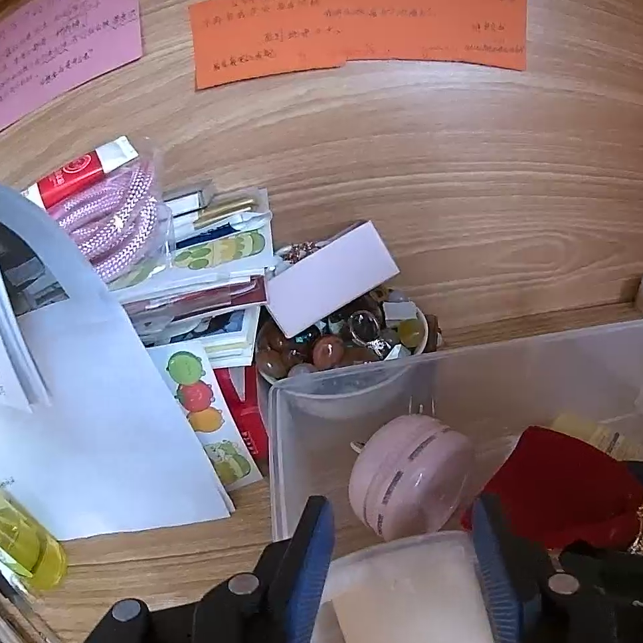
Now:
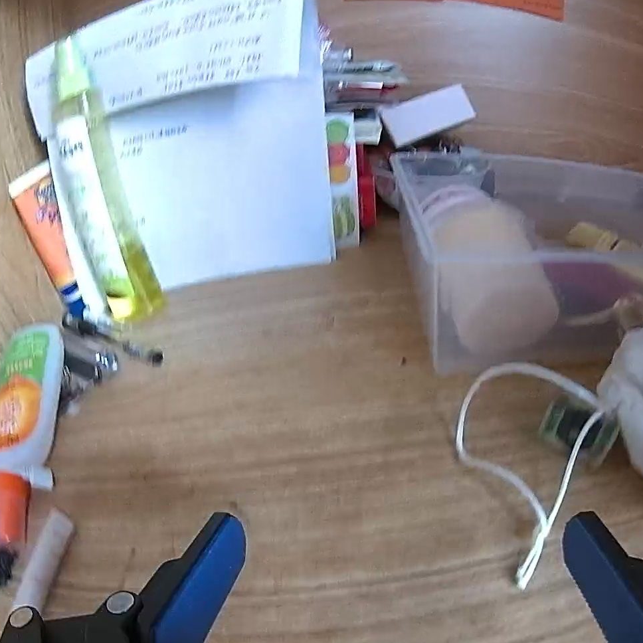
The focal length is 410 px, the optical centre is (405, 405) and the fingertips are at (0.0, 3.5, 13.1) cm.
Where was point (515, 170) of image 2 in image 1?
[458, 357]
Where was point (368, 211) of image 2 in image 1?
[263, 444]
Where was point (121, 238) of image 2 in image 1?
out of view
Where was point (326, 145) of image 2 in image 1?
[175, 393]
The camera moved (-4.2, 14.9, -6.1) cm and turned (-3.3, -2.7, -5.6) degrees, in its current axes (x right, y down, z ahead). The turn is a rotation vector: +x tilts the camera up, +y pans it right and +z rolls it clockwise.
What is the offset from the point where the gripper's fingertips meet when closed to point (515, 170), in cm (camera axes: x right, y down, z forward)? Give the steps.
In image 1: (458, 357)
Lens distortion: too large to triangulate
Estimated depth: about 26.4 cm
Right of the camera: about 8.3 cm
Down from the camera: about -17.7 cm
Offset = (right, down, depth) - fingertips = (8.3, -17.7, 26.4) - (0.0, 3.5, 13.1) = (8.3, -21.2, 13.3) cm
Between the fingers? no
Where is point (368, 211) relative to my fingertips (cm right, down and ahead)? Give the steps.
In image 1: (263, 444)
Lens distortion: too large to triangulate
Estimated depth: about 28.5 cm
Right of the camera: about -2.8 cm
Down from the camera: about -14.7 cm
Offset = (right, down, depth) - fingertips = (-2.8, -14.7, 28.5) - (0.0, 3.5, 13.1) = (-2.8, -18.2, 15.4) cm
Between the fingers? no
